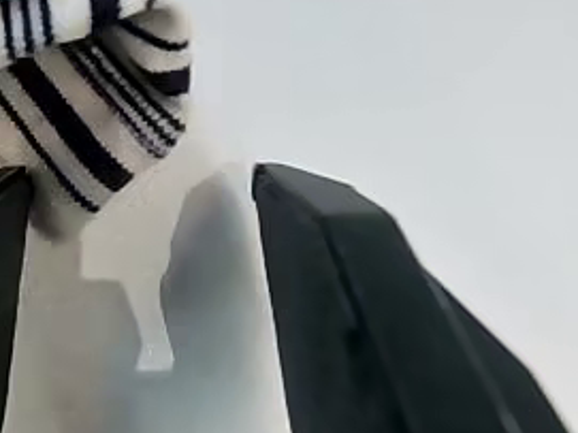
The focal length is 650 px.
Prompt: does pixel <562, 431> sit further than 10 centimetres away from the lens
Reply YES or NO.
Response: NO

Prompt: Pixel <391, 227> and pixel <361, 124>: which is further from the camera?
Response: pixel <361, 124>

Prompt: Judging from the image, how far is pixel <246, 271> from pixel <111, 129>? I need it in centimeters. Roughly is fine.
Response: 3

Prompt: Depth to pixel <186, 203>, please. I need it in centimeters. Roughly is fine.
Response: 11

Prompt: Any idea how far pixel <118, 175> is from pixel <361, 124>? I need it in centimeters. Roughly is fine.
Response: 4

